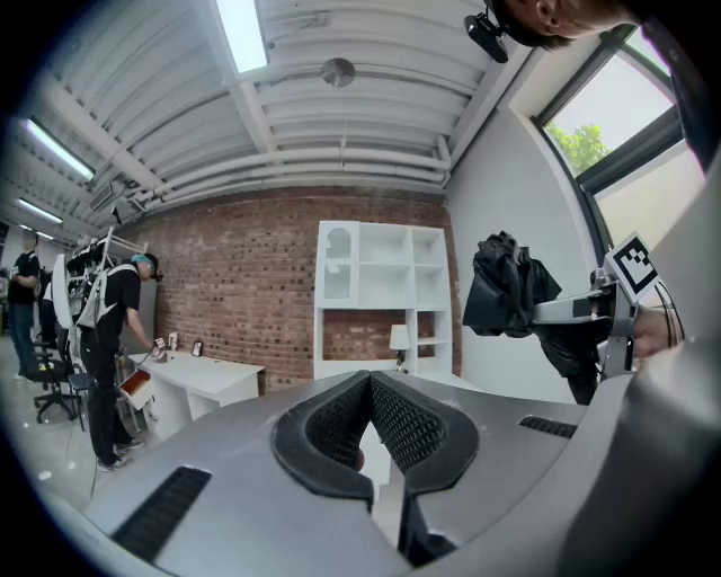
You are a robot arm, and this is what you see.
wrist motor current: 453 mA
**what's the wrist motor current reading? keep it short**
453 mA

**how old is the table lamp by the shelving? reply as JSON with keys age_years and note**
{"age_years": null, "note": "can't tell the lamp's age from a photo"}

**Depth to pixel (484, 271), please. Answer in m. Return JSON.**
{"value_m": 0.2}

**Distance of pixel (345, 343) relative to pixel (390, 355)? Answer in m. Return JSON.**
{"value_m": 0.4}

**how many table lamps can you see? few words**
just one lamp

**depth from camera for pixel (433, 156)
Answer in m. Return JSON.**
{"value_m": 1.5}

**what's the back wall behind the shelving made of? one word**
Brick

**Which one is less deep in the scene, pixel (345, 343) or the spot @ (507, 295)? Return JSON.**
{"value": "spot @ (507, 295)"}

